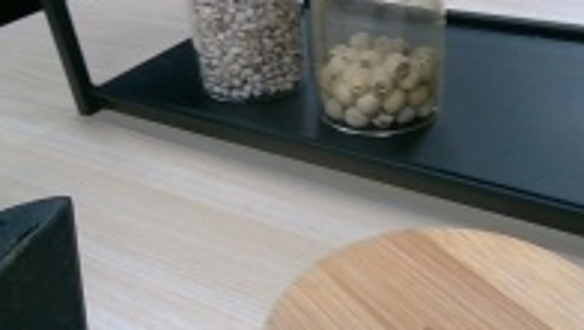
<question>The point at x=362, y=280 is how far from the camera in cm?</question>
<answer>approx. 14.1 cm</answer>
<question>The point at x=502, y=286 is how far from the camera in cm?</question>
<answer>approx. 13.5 cm</answer>
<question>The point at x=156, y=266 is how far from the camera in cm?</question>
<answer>approx. 29.7 cm</answer>
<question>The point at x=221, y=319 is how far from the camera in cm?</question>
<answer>approx. 26.3 cm</answer>
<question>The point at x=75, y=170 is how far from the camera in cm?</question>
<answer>approx. 37.9 cm</answer>
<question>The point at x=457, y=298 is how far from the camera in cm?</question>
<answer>approx. 13.4 cm</answer>
